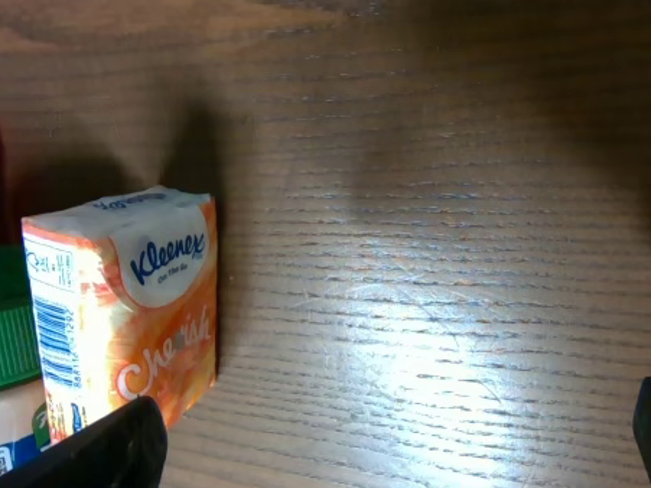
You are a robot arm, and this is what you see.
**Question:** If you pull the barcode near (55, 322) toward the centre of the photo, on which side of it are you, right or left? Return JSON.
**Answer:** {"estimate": "right"}

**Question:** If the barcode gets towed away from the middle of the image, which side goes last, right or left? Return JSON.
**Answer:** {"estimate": "right"}

